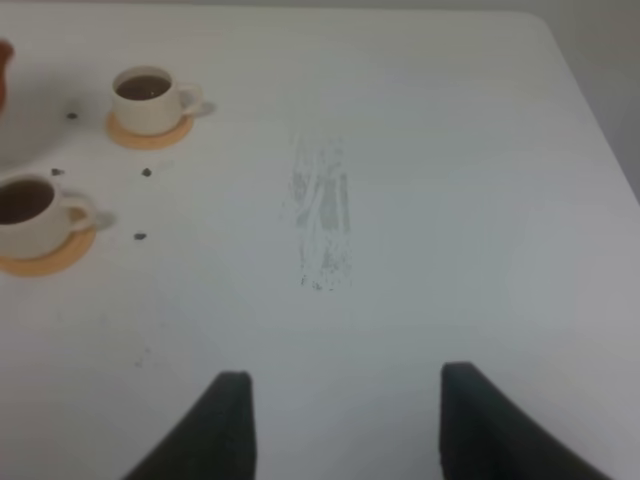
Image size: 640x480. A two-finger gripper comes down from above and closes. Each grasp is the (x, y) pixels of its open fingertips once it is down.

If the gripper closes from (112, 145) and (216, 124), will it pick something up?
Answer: No

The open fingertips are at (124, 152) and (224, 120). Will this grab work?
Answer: No

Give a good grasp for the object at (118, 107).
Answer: [[108, 122], [206, 94]]

